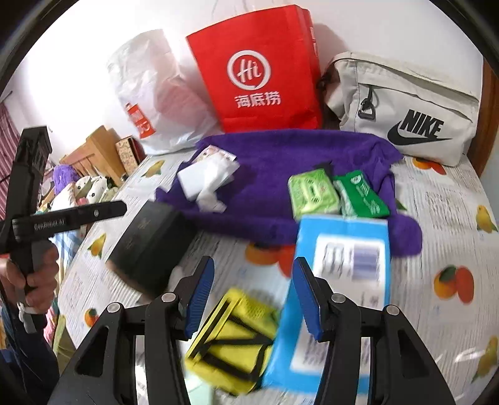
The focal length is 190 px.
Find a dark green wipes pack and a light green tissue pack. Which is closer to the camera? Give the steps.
Dark green wipes pack: at (361, 201), depth ≈ 21.0 cm
Light green tissue pack: at (312, 193), depth ≈ 23.4 cm
Comparison: 21.0 < 23.4
Answer: dark green wipes pack
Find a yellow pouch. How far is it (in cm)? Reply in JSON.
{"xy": [229, 353], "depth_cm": 14.9}
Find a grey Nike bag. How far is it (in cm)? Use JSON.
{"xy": [397, 102], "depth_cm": 21.3}
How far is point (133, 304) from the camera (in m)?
0.22
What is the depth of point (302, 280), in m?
0.10
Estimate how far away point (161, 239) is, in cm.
21.4
